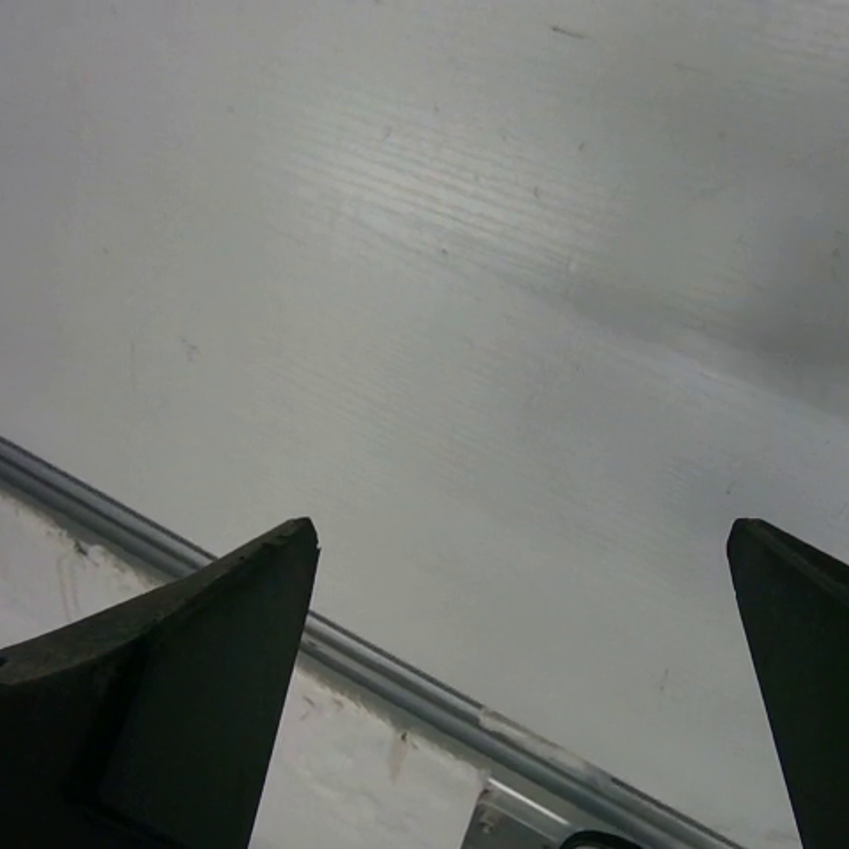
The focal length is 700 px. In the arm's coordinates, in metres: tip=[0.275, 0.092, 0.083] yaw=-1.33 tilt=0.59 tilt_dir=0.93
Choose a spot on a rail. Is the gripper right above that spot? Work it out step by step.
Rail: at (398, 673)
Where the gripper would land: (633, 397)
Gap right in the picture ≈ -0.109 m
Gap up in the picture ≈ -0.160 m
Picture right, in the arm's axes = (cos(yaw), sin(yaw)) = (cos(-1.33), sin(-1.33)) = (0.238, -0.971)
Picture up, in the arm's axes = (-sin(yaw), cos(yaw)) = (0.971, 0.238)
Move = gap right × picture right + gap up × picture up = -0.109 × (0.238, -0.971) + (-0.160) × (0.971, 0.238) = (-0.181, 0.068) m
Goal = tip + move = (0.275, 0.092) + (-0.181, 0.068) = (0.094, 0.160) m
Distance to move = √((-0.181)² + 0.068²) = 0.193 m
Lined up (within 0.02 m)? 0.193 ≥ 0.02, so no
